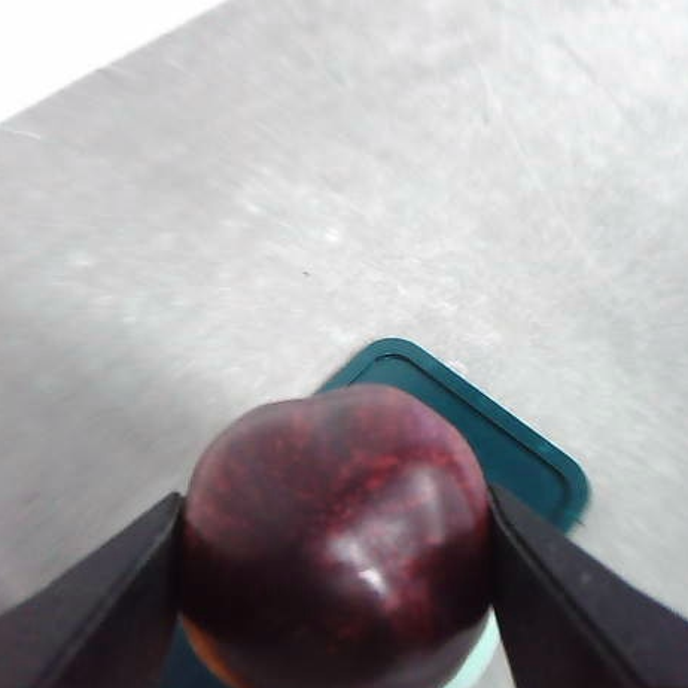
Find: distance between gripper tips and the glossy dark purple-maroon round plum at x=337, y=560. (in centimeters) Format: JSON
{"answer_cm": 2.6}

